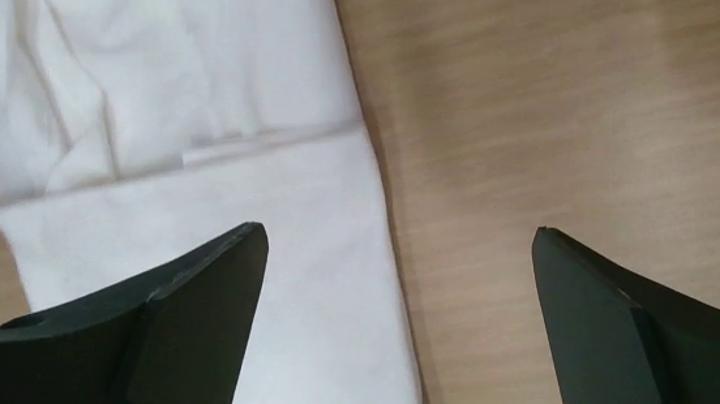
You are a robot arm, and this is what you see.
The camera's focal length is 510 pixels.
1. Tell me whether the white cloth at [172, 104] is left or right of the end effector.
Left
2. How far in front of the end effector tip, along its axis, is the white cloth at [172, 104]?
Approx. 14.9 cm
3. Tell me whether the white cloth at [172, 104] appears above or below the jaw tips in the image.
Above
